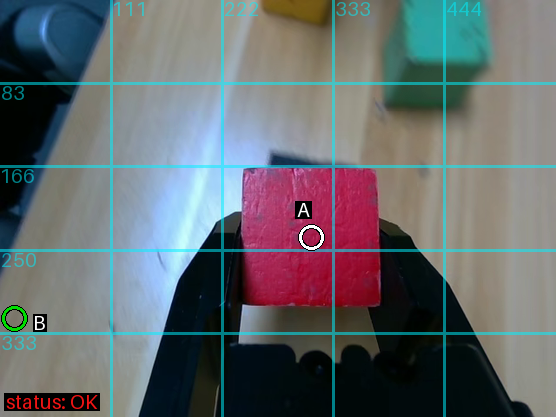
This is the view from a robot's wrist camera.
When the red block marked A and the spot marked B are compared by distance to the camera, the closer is the red block marked A.
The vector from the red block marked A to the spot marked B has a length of 16.2 cm.
